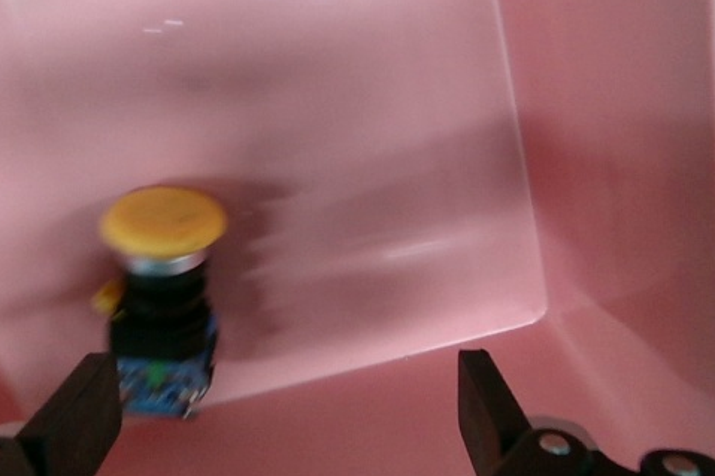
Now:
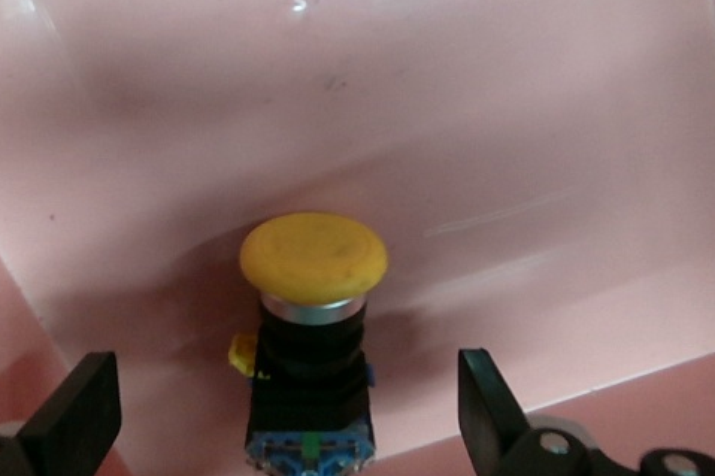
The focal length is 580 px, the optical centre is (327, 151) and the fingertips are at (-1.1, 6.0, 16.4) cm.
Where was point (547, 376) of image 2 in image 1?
[370, 342]
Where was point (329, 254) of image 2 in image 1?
[174, 219]
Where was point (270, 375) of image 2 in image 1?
[127, 313]
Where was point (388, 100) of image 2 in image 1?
[238, 102]
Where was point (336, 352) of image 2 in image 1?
[178, 299]
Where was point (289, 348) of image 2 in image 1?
[138, 292]
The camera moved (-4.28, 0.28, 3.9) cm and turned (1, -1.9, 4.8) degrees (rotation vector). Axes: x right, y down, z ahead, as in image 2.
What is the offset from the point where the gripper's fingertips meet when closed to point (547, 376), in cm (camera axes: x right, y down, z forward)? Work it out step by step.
In image 1: (370, 342)
Lens distortion: small
Without the rotation = (370, 342) rotated by (-1, 1.9, -4.8) degrees = (406, 349)
Disparity in x = 406 - 547 = -141 px
Pixels from centre = 406 - 327 = 79 px
Depth = (focal length * move right - pixels from centre * move ahead) / disparity = (580 * (-4.28) - 79 * 3.9) / (-141) = (-2482.4 - 308.1) / (-141) = -2790.5 / (-141) = 19.8 cm
Right of the camera = (x - centre x) * depth / focal length = (547 - 327) * 19.8 / 580 = 7.5 cm
Down from the camera = (y - centre y) * depth / focal length = (376 - 151) * 19.8 / 580 = 7.7 cm
Offset = (right, down, depth) - fingertips = (7.5, 7.7, 19.8) - (-1.1, 6.0, 16.4) = (8.6, 1.7, 3.4) cm
Would the fingertips close on that exact spot? no
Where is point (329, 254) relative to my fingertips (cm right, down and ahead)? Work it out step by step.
In image 1: (174, 219)
Lens distortion: small
Without the rotation = (174, 219) rotated by (-1, 1.9, -4.8) degrees = (201, 240)
Disparity in x = 201 - 329 = -128 px
Pixels from centre = 201 - 327 = -126 px
Depth = (focal length * move right - pixels from centre * move ahead) / disparity = (580 * (-4.28) - (-126) * 3.9) / (-128) = (-2482.4 - (-491.4)) / (-128) = -1991 / (-128) = 15.6 cm
Right of the camera = (x - centre x) * depth / focal length = (329 - 327) * 15.6 / 580 = 0.1 cm
Down from the camera = (y - centre y) * depth / focal length = (254 - 151) * 15.6 / 580 = 2.8 cm
Offset = (right, down, depth) - fingertips = (0.1, 2.8, 15.6) - (-1.1, 6.0, 16.4) = (1.2, -3.2, -0.8) cm
Would the fingertips close on that exact spot? no
